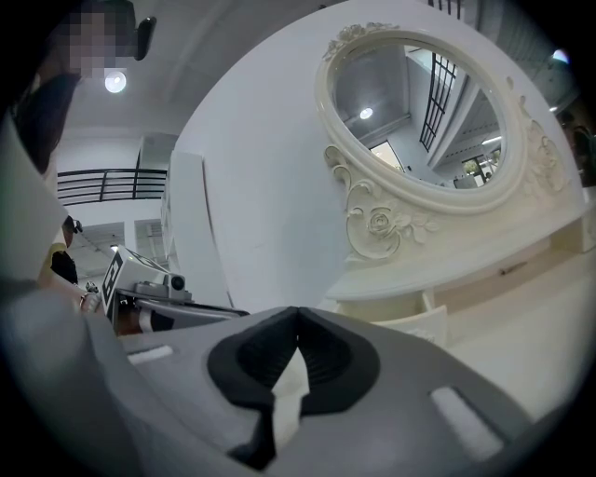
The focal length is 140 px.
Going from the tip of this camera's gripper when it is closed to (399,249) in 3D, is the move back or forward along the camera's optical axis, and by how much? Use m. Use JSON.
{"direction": "forward", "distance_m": 0.164}

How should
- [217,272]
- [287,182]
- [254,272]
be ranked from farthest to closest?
[217,272]
[254,272]
[287,182]

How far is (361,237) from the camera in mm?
320

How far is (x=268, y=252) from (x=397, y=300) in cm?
47.5

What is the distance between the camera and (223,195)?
2.468 feet

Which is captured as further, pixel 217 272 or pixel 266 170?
pixel 217 272

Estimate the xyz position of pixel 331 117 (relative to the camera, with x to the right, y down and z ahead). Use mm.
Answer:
(86, -324, 304)

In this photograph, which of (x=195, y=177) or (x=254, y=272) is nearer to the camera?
(x=254, y=272)

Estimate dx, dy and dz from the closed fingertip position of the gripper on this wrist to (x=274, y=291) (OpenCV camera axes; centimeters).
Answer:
(-9.8, 17.2, 46.7)

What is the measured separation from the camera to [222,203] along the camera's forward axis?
0.76m

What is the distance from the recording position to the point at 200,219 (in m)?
0.83

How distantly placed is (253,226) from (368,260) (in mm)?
480

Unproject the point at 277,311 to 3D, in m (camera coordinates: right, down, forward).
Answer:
(-0.016, 0.057, 0.101)

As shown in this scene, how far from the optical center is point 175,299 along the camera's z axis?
4.93 inches

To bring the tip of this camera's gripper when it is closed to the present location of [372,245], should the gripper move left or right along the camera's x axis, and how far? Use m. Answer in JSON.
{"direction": "right", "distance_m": 0.181}

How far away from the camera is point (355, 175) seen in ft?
1.01

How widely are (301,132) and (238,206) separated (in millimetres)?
442

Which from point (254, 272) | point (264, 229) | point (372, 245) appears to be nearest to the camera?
point (372, 245)

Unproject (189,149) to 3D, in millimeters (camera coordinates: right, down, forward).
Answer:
(-1264, -1028, 1216)

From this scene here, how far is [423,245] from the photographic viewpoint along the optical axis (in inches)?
9.43

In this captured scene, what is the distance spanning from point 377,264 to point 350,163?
0.816 ft

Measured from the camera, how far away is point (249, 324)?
0.07 meters

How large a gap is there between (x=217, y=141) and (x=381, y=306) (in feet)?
3.92

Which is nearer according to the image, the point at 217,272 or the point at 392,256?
the point at 392,256

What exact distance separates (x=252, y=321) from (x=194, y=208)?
1024 mm

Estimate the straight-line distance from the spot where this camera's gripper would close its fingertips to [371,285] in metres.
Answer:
0.18

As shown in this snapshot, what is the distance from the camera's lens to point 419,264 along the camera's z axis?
0.23m
